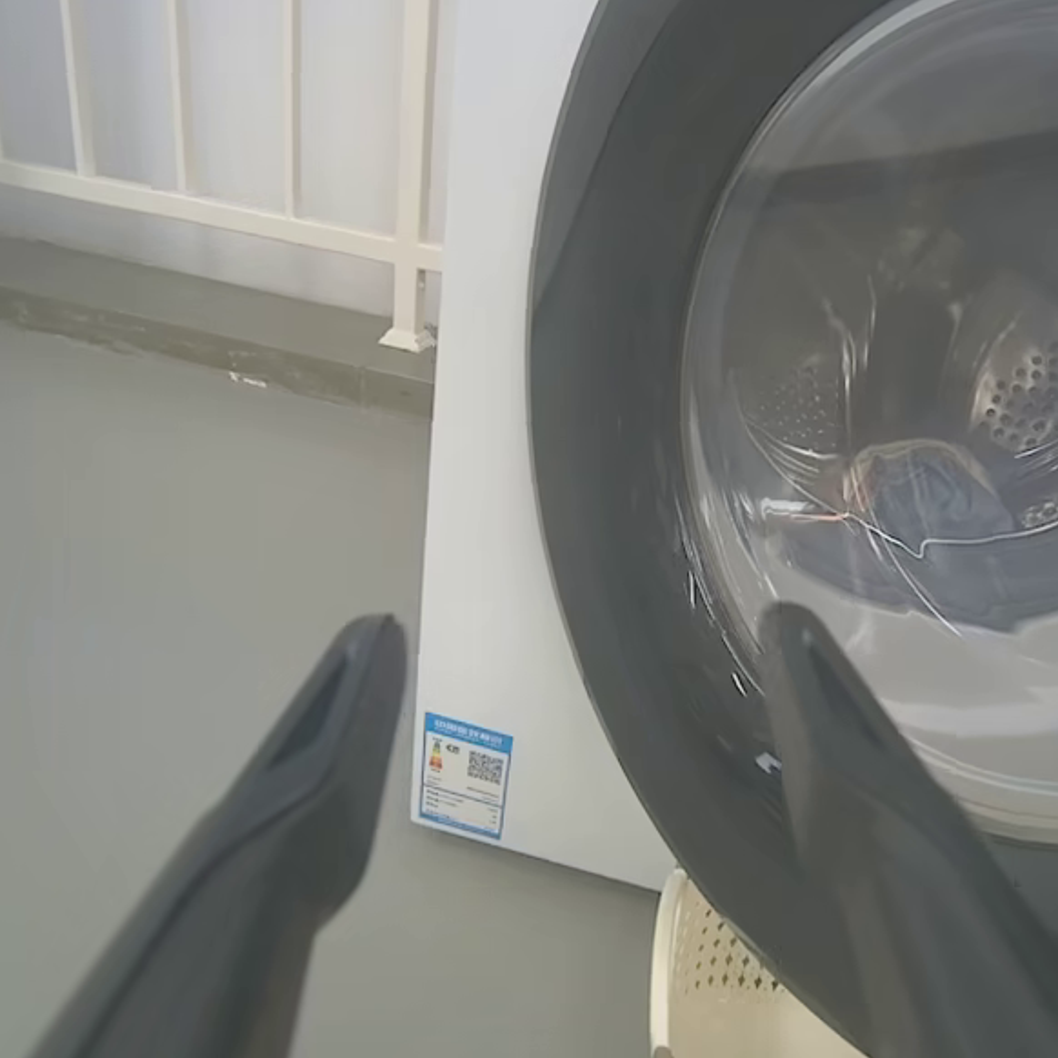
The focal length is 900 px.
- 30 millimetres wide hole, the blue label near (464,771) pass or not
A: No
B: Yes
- A
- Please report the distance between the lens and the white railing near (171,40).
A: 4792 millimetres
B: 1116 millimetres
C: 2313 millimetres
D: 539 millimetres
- B
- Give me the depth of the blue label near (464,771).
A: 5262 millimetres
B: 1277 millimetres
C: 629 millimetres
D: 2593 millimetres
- C
